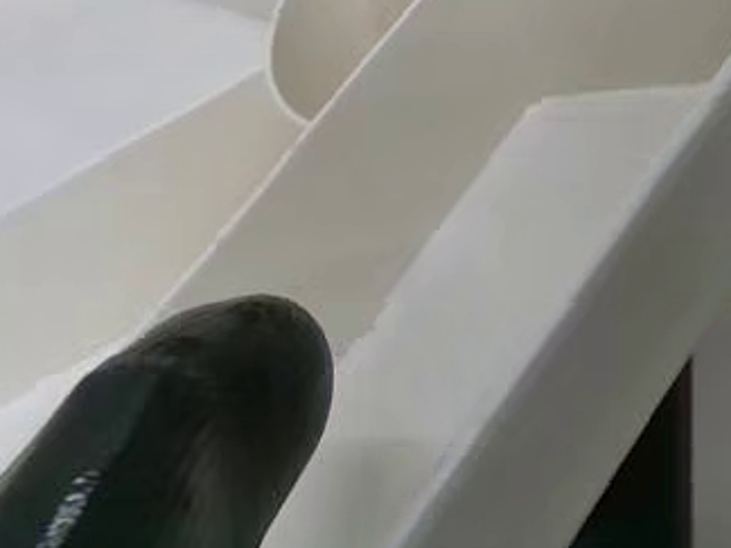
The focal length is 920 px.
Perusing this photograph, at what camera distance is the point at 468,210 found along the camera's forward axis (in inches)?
6.18

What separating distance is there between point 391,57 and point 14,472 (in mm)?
100

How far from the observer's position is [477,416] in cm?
9.8

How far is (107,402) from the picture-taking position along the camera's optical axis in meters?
0.073

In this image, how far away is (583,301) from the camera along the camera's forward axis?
10.0 cm

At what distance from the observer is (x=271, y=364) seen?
0.087 m

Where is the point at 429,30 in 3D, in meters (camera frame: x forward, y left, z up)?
(0.153, -0.011, 0.041)

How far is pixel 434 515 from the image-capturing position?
3.76 inches

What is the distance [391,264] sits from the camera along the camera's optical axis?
0.521 feet

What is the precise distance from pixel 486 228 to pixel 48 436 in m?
0.092

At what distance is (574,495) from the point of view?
0.116 meters

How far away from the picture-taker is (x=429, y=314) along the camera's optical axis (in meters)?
0.148

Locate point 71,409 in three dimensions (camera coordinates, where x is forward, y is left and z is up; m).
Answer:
(0.076, 0.023, -0.011)

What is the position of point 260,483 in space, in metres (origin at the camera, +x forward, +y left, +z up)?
(0.083, 0.009, -0.018)
